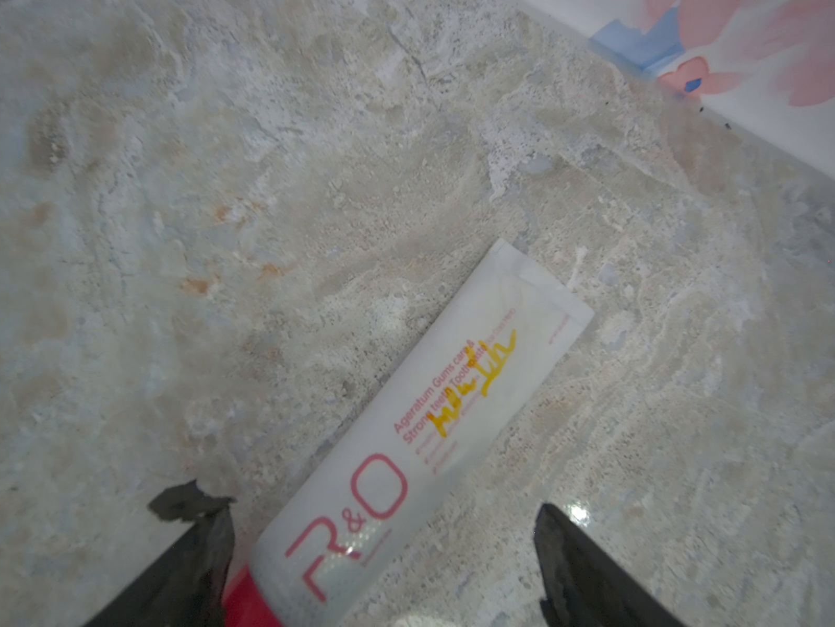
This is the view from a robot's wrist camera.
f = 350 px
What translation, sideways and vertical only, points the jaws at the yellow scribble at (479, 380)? Right 0.036 metres; up 0.003 metres
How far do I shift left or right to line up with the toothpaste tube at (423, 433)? Right 0.013 metres
